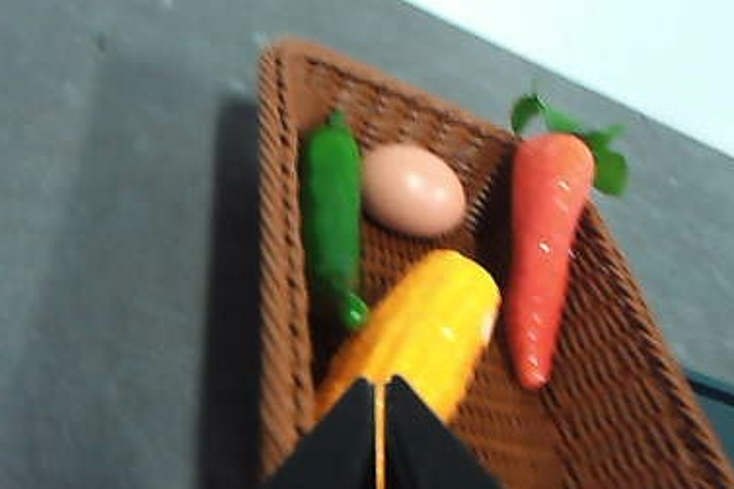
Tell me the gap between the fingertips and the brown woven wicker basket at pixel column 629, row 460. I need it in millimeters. About 269 millimeters
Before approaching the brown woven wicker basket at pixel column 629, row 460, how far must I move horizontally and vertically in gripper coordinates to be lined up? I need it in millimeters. 100 millimeters right, 158 millimeters down
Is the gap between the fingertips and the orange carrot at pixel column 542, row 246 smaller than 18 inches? Yes
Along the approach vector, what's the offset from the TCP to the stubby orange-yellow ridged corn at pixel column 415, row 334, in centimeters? About 17.0 centimeters
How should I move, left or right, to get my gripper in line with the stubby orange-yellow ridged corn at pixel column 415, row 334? Right
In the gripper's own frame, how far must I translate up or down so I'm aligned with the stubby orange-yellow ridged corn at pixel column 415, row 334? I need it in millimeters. 87 millimeters down
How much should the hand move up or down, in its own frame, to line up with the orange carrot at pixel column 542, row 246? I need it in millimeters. 105 millimeters down
